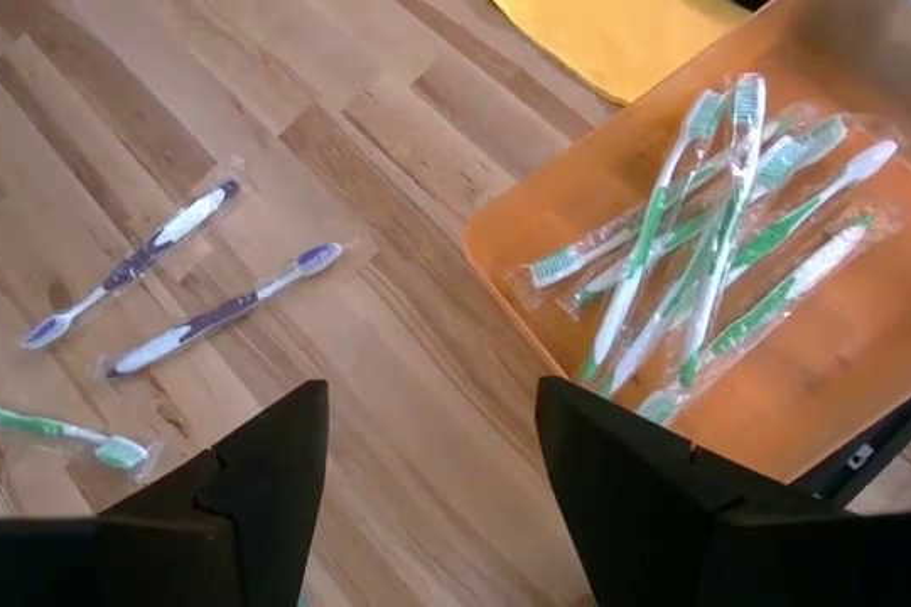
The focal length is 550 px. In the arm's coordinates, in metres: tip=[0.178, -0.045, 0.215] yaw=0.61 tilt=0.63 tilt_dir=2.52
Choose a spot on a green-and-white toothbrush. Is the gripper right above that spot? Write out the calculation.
Green-and-white toothbrush: pixel (744, 331)
Spot straight below the gripper: (497, 420)
Gap right in the image: about 0.141 m
Gap up in the image: about 0.049 m
Image right, in the arm's axes = (cos(yaw), sin(yaw)) = (cos(0.61), sin(0.61)) = (0.820, 0.573)
Image up, in the arm's axes = (-sin(yaw), cos(yaw)) = (-0.573, 0.820)
Move = gap right * image right + gap up * image up = 0.141 * (0.820, 0.573) + 0.049 * (-0.573, 0.820) = (0.088, 0.121) m
Goal = tip + move = (0.178, -0.045) + (0.088, 0.121) = (0.266, 0.076) m
Length of the move = sqrt(0.088^2 + 0.121^2) = 0.150 m
Lined up (within 0.02 m)? 0.150 >= 0.02, so no
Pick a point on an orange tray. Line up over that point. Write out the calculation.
Orange tray: pixel (827, 376)
Spot straight below the gripper: (497, 420)
Gap right in the image: about 0.180 m
Gap up in the image: about 0.023 m
Image right, in the arm's axes = (cos(yaw), sin(yaw)) = (cos(0.61), sin(0.61)) = (0.820, 0.573)
Image up, in the arm's axes = (-sin(yaw), cos(yaw)) = (-0.573, 0.820)
Move = gap right * image right + gap up * image up = 0.180 * (0.820, 0.573) + 0.023 * (-0.573, 0.820) = (0.134, 0.122) m
Goal = tip + move = (0.178, -0.045) + (0.134, 0.122) = (0.312, 0.077) m
Length of the move = sqrt(0.134^2 + 0.122^2) = 0.181 m
Lined up before moving (within 0.02 m)? 0.181 >= 0.02, so no
